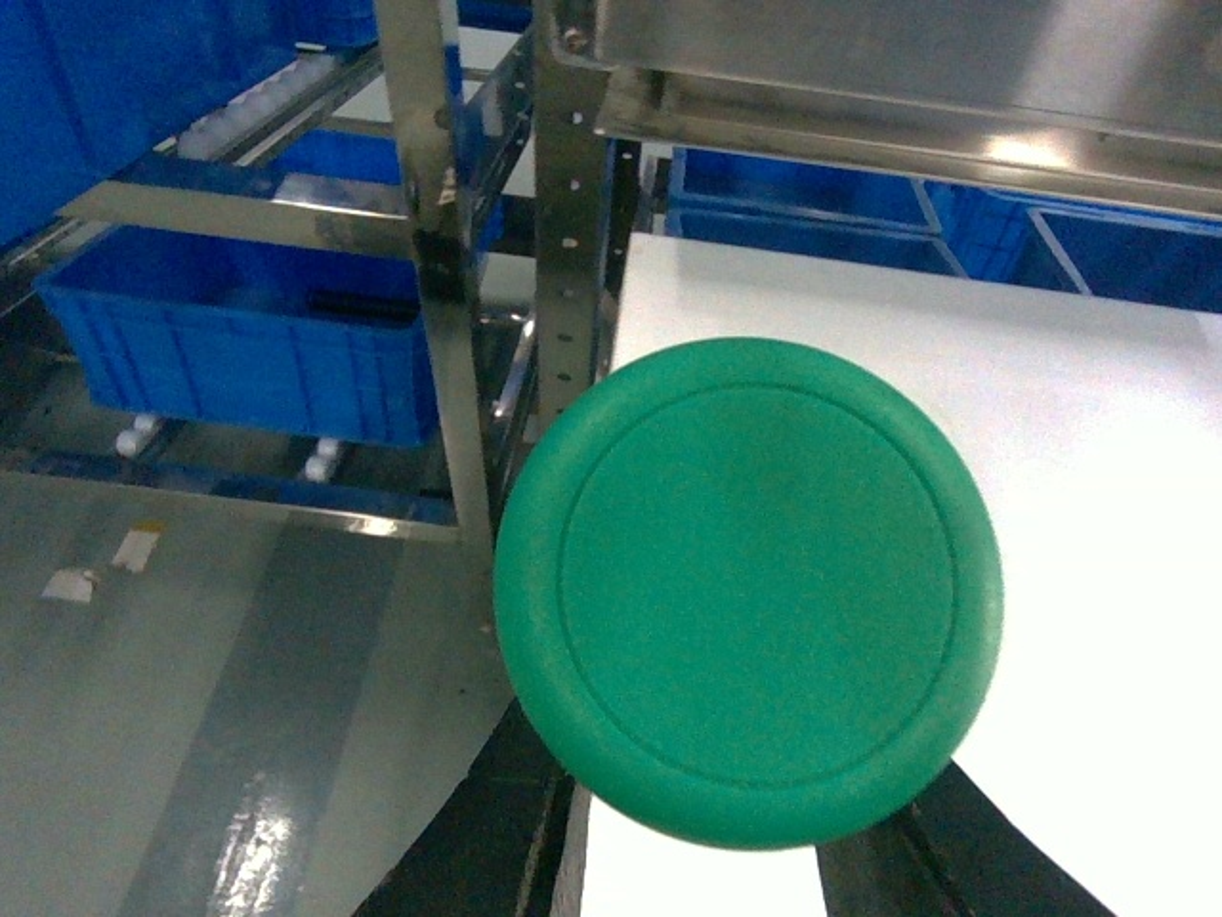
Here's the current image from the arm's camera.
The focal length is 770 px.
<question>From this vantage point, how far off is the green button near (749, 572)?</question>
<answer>Roughly 0.06 metres</answer>
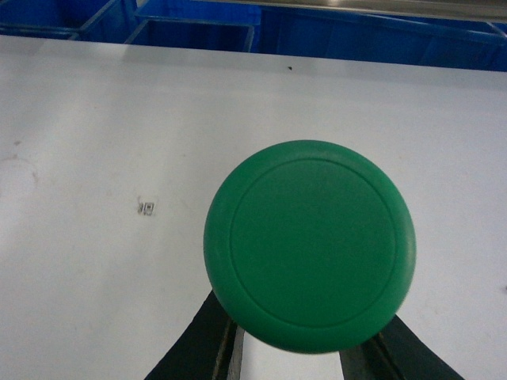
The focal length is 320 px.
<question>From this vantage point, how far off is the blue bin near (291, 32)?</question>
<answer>Roughly 0.62 metres</answer>
